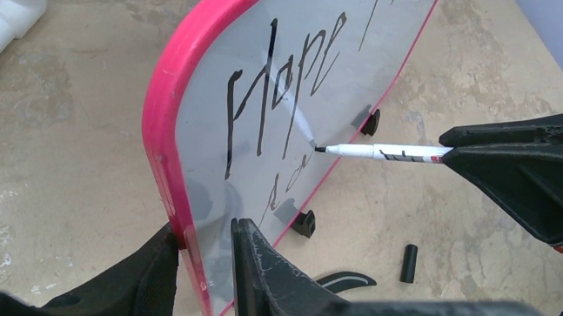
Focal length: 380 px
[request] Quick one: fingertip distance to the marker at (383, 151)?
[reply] 0.134 m
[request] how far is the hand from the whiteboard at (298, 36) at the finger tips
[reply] 0.077 m
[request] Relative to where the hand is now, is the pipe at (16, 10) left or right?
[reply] Left
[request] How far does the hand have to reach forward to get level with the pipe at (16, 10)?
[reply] 0.231 m
